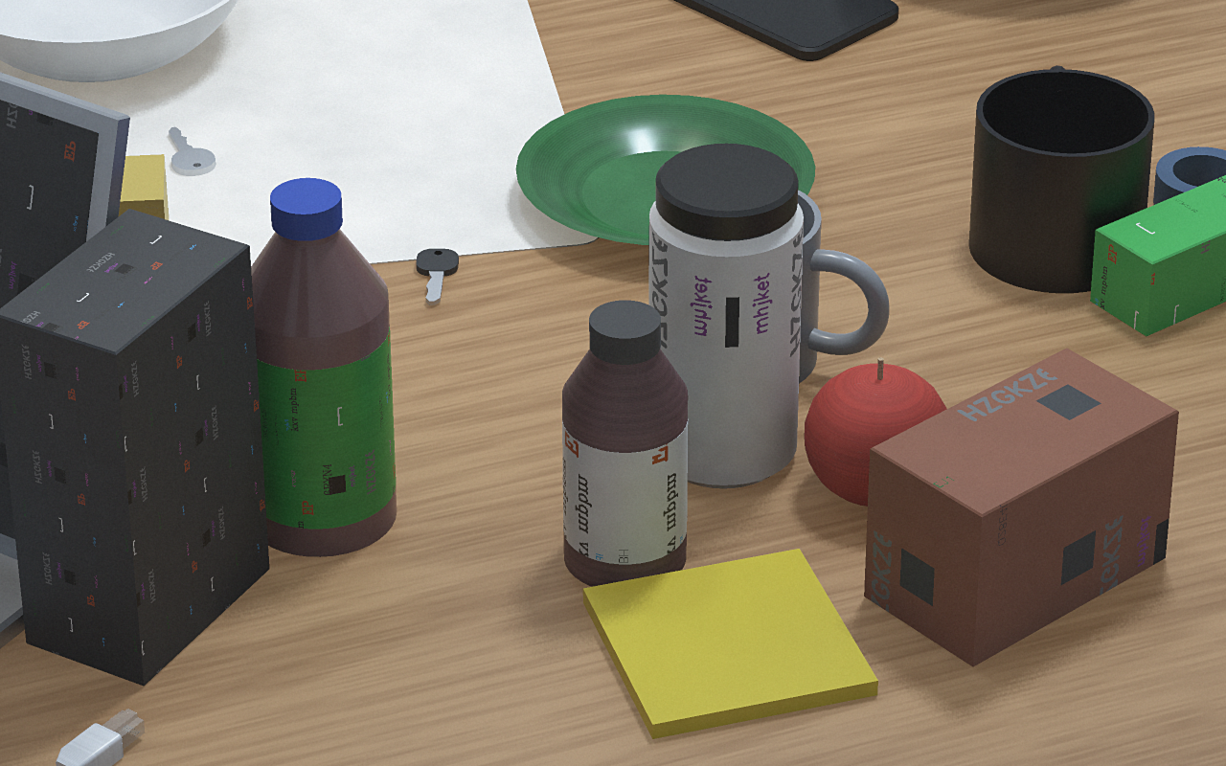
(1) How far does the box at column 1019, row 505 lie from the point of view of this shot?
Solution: 1.63 m
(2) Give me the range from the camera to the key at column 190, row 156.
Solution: 2.01 m
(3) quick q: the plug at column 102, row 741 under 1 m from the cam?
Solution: No
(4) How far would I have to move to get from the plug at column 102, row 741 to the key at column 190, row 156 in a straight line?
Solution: 0.48 m
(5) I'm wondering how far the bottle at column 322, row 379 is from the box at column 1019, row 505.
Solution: 0.30 m
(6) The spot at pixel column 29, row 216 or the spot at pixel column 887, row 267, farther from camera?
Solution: The spot at pixel column 887, row 267
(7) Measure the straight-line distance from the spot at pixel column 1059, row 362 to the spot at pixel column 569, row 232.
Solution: 0.33 m
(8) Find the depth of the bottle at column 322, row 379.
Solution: 1.68 m
